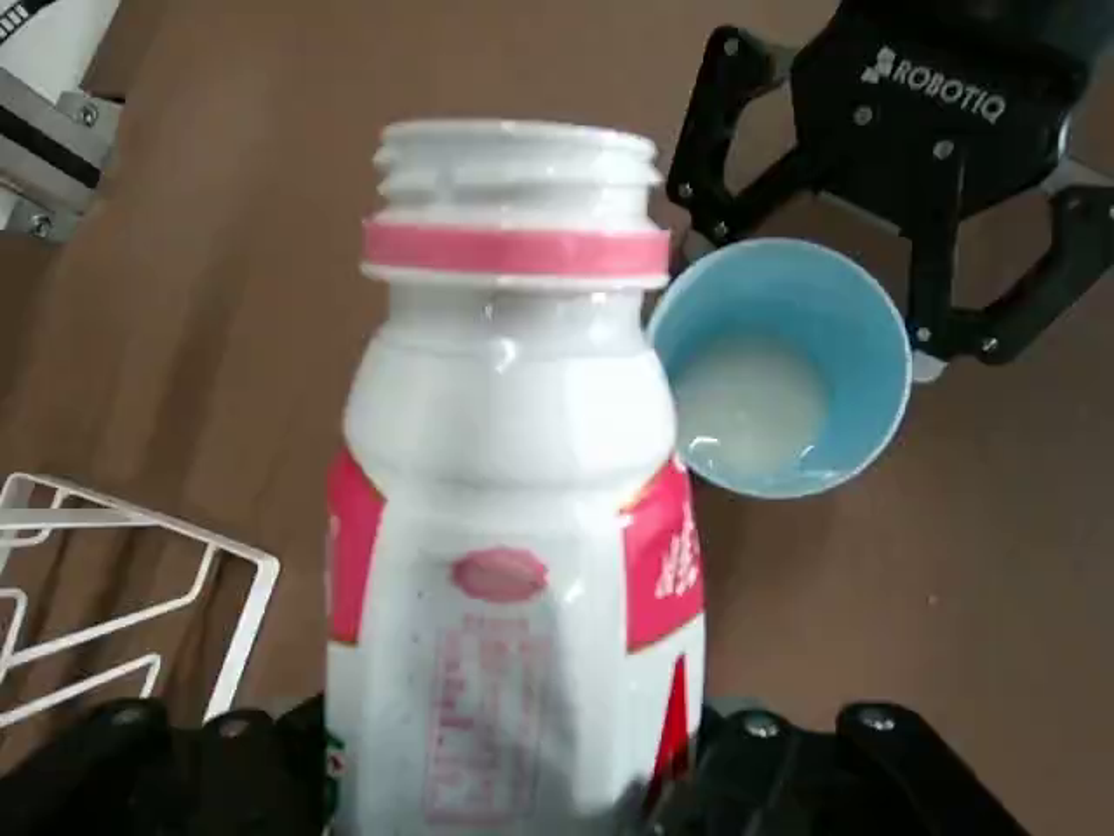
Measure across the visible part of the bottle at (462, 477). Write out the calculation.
True span ~ 4.6 cm
Opposite edges: (333, 477), (686, 477)
Span in the image = 686 - 333 = 353 px
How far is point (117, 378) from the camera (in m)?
0.313
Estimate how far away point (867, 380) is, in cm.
21.6
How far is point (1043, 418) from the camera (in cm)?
26.1
